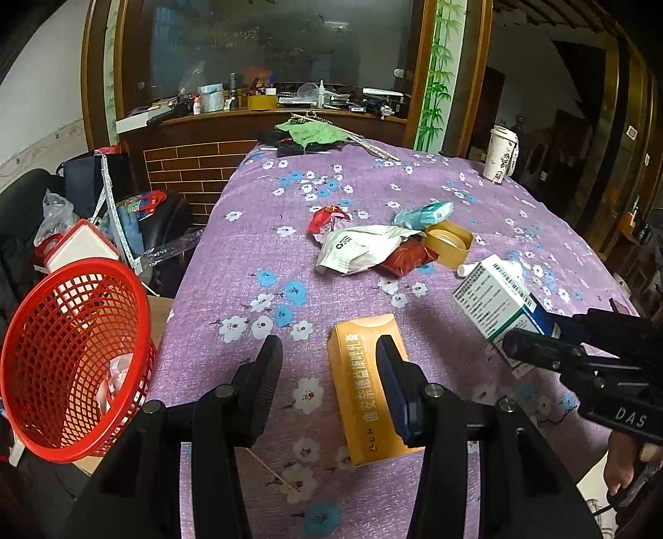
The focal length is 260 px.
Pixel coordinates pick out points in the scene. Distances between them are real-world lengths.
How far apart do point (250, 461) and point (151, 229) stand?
86.4cm

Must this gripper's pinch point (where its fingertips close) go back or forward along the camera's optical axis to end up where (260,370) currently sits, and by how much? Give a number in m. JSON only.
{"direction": "back", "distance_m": 0.040}

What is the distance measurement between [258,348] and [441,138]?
3.961ft

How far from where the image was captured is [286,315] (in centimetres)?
21.4

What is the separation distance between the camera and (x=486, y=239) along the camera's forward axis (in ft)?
1.18

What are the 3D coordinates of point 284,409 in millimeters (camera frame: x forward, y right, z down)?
(155, -31, 90)

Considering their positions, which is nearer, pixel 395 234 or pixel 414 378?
pixel 414 378

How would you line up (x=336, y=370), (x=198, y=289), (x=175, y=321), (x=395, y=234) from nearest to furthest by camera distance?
(x=336, y=370), (x=175, y=321), (x=198, y=289), (x=395, y=234)

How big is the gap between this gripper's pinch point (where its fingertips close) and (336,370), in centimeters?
5.2

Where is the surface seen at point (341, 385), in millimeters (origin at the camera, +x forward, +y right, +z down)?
(159, 8, 73)

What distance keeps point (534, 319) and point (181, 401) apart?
23.4 centimetres

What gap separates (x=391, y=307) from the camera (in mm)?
234

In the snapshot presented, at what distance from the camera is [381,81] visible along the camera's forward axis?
2.643 feet

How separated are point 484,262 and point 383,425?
0.12 m

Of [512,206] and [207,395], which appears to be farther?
[512,206]

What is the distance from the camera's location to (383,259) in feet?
0.79

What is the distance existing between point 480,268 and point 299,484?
17.1 cm

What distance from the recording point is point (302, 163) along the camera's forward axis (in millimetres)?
470

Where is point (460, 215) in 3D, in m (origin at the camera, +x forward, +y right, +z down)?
(0.409, 0.236, -0.109)

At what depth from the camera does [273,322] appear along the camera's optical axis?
205 millimetres

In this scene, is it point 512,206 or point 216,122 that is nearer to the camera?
point 512,206

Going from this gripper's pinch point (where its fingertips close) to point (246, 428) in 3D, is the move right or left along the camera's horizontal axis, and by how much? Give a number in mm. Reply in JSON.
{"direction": "left", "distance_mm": 26}

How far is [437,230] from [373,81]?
0.88m

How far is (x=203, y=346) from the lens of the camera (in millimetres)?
176

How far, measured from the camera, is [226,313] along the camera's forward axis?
0.20 m

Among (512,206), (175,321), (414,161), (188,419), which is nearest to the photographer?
(188,419)

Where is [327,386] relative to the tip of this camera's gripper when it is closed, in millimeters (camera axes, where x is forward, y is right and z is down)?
(41, -1, 44)
